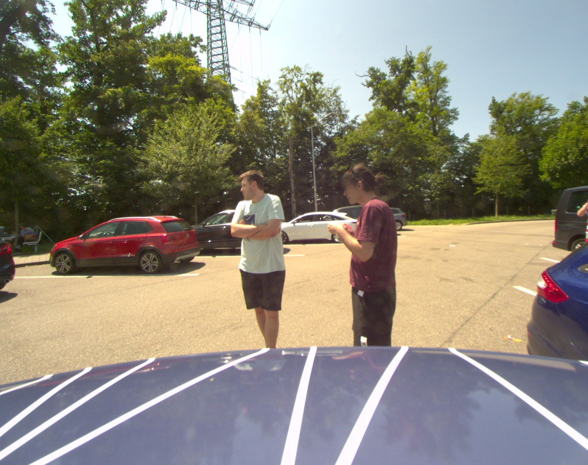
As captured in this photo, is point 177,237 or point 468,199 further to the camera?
point 468,199

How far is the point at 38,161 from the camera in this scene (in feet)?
40.9

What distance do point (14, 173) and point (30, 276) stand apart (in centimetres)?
680

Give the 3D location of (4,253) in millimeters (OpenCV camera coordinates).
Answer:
(-5723, 387, 5904)

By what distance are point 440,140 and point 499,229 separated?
1920 cm

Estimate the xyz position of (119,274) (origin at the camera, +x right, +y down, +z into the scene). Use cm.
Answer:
(-492, 115, 824)

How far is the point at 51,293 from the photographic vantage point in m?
6.53

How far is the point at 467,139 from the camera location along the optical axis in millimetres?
35844

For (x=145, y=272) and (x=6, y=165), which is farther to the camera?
(x=6, y=165)

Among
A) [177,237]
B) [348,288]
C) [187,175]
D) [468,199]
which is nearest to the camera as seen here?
[348,288]

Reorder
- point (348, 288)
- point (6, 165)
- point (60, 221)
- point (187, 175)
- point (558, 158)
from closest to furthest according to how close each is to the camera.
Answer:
point (348, 288)
point (6, 165)
point (187, 175)
point (60, 221)
point (558, 158)

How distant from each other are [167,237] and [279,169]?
22168 millimetres

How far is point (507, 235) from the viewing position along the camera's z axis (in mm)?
13104

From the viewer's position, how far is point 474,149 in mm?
34498

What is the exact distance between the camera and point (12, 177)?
1279 cm

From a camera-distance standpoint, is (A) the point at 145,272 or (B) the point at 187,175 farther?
(B) the point at 187,175

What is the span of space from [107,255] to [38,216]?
17325mm

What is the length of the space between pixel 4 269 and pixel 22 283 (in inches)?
82.9

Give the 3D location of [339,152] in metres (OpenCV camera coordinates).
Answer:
(4.76, -8.19, 26.66)

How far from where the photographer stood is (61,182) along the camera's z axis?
557 inches

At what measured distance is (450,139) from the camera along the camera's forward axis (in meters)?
31.9

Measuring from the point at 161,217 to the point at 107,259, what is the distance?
576 inches

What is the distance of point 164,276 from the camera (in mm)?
7622
